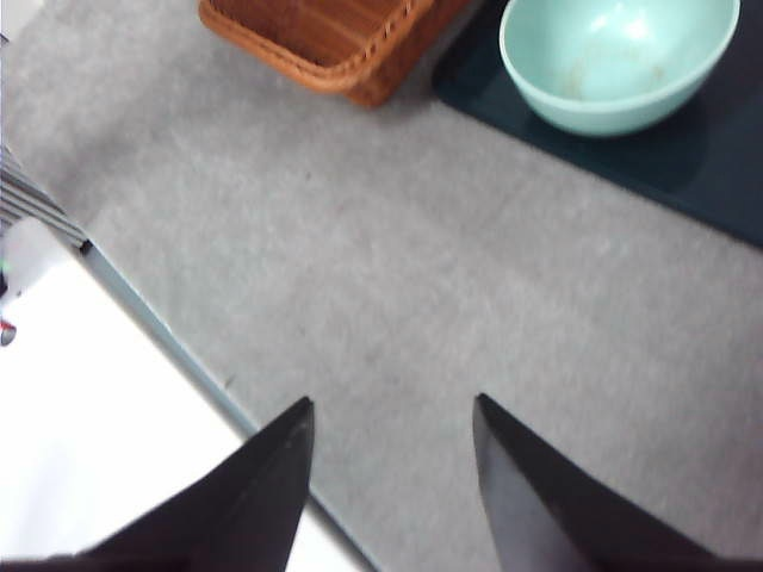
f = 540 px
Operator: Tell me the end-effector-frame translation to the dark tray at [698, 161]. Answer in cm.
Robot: right 17.2 / up 2.7 / forward 20.4
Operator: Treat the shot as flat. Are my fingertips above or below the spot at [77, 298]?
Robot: below
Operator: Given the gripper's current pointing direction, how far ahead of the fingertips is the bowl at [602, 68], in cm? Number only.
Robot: 26.8
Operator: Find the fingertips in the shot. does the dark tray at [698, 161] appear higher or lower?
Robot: higher
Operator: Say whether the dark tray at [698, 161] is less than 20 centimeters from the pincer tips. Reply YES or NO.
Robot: NO
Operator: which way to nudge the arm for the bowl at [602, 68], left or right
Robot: right
